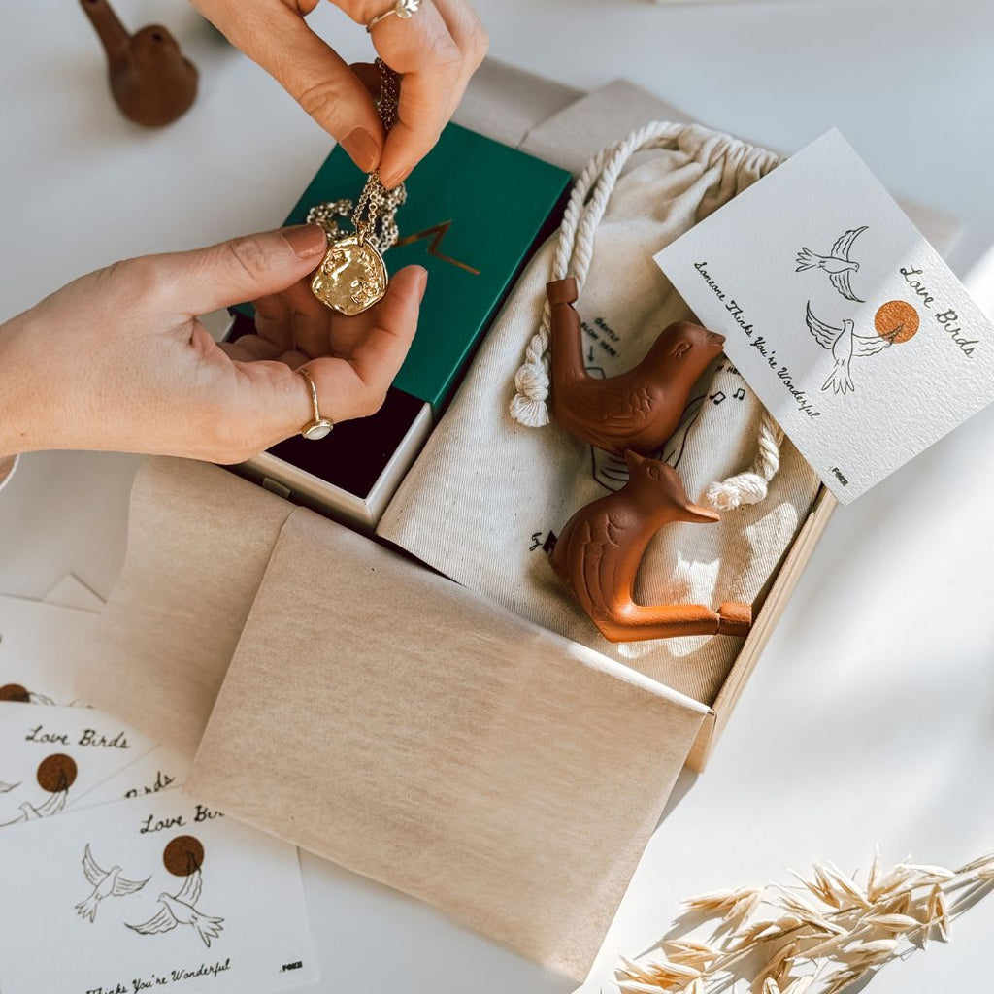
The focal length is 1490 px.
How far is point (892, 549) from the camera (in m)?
0.573
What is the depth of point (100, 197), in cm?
63.1
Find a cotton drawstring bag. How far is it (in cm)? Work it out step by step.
Pixel: (556, 473)
Endpoints: (580, 640), (656, 123)
Apparent size = √((656 - 580)² + (640 - 123)²) = 523 px
True size ≈ 18.4 cm
Depth = focal length · true size / apparent size = 1490 · 18.4 / 523 = 52.4 cm
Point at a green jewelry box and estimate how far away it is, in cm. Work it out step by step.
Pixel: (458, 309)
Endpoints: (321, 509), (503, 146)
Apparent size = √((503 - 321)² + (509 - 146)²) = 406 px
True size ≈ 15.0 cm
Depth = focal length · true size / apparent size = 1490 · 15.0 / 406 = 55.0 cm
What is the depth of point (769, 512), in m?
0.521
